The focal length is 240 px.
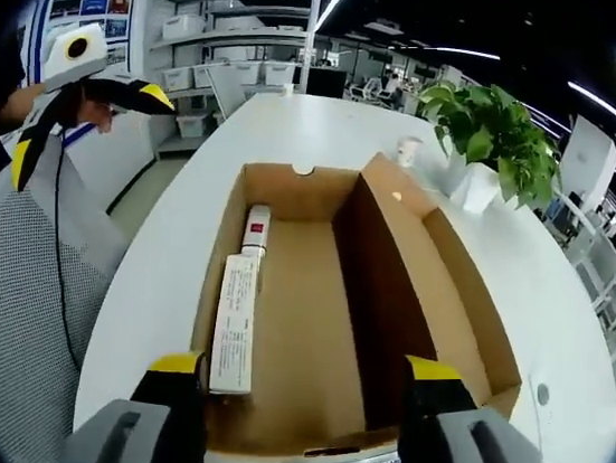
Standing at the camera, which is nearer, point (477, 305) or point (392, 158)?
point (477, 305)

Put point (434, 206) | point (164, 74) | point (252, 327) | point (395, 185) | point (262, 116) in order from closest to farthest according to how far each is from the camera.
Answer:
point (252, 327) → point (395, 185) → point (434, 206) → point (262, 116) → point (164, 74)

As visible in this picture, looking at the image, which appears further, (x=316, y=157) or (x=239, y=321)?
(x=316, y=157)

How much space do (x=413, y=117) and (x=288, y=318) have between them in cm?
161.9

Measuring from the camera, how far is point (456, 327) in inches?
8.64

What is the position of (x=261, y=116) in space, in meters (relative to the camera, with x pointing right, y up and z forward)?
(-0.167, 0.418, 0.773)

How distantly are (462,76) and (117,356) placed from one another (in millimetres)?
7232

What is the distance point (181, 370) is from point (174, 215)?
11.98 inches

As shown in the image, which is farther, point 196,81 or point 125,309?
point 196,81

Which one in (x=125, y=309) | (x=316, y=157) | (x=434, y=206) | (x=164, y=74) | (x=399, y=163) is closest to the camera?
(x=125, y=309)

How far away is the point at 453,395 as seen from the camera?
6.1cm

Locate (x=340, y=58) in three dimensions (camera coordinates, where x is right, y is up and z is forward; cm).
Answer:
(84.0, 446.7, 484.0)

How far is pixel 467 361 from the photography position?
0.613ft

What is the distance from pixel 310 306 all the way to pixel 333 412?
4.45 inches

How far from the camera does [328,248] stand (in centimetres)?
31.0

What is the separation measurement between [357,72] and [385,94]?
38.92 inches

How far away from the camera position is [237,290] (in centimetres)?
17.3

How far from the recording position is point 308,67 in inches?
64.28

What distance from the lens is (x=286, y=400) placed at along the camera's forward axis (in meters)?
0.163

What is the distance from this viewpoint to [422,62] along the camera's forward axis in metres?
4.544

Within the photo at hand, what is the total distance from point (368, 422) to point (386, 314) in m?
0.103

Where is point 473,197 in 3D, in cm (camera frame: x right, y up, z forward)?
(38.1, 8.5, 44.5)

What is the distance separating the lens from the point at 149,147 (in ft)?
5.881
